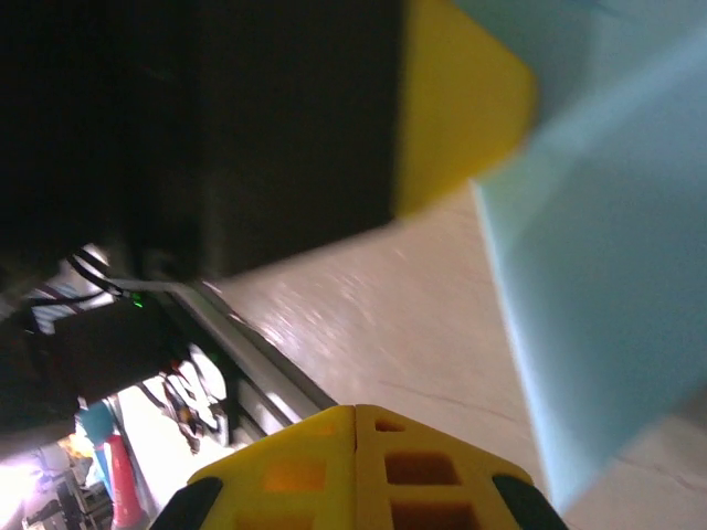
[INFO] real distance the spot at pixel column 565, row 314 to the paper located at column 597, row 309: 0.7 centimeters
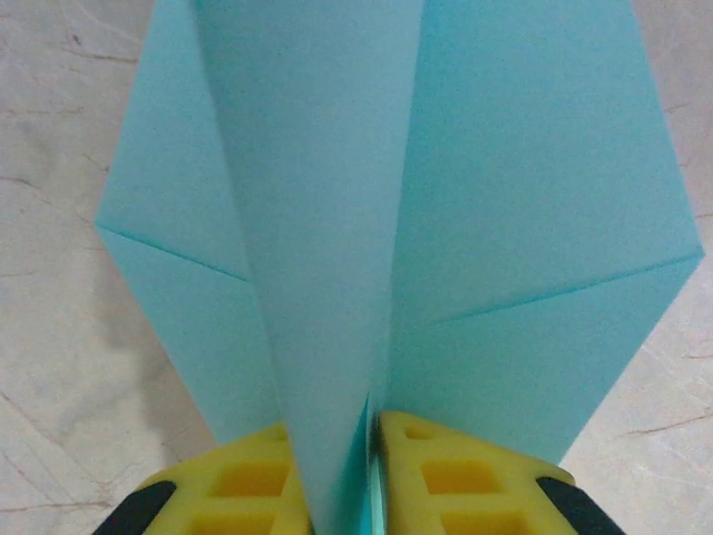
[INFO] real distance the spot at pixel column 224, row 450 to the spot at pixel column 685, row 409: 10.5 centimeters
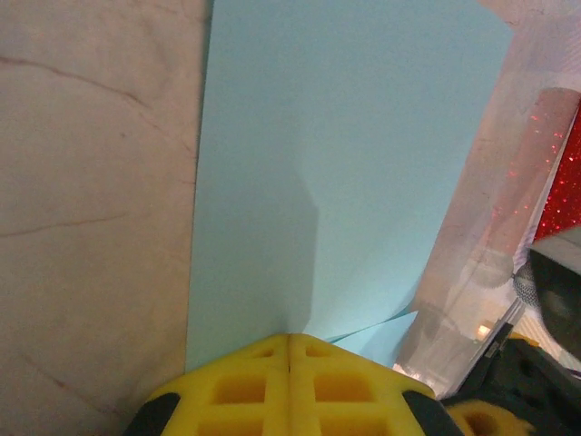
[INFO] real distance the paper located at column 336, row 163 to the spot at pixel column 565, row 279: 8.6 centimeters
